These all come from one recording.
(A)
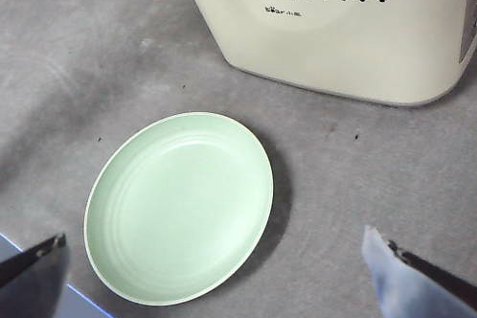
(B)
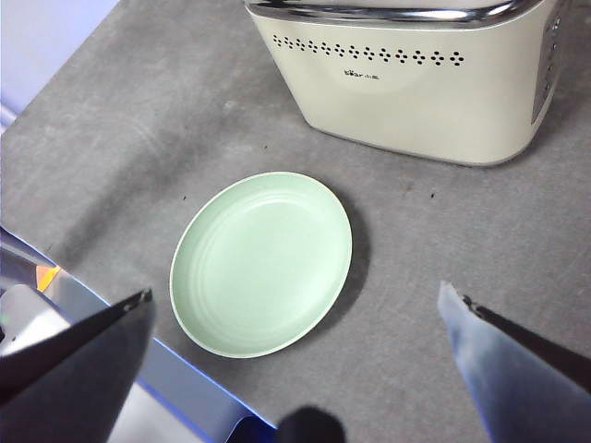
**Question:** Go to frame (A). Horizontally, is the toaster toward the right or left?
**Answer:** right

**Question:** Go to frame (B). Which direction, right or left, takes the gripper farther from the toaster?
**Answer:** left

